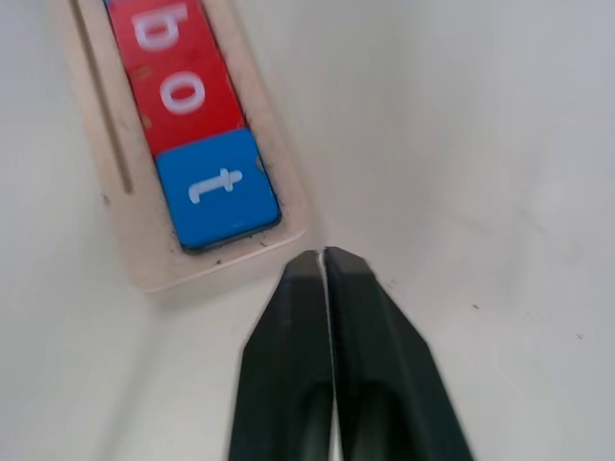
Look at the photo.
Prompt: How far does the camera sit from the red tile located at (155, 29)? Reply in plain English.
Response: 13.7 cm or so.

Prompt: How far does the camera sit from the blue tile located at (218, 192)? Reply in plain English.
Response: 12.1 cm or so.

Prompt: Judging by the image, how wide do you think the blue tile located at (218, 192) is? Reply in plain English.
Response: Approximately 3.2 cm.

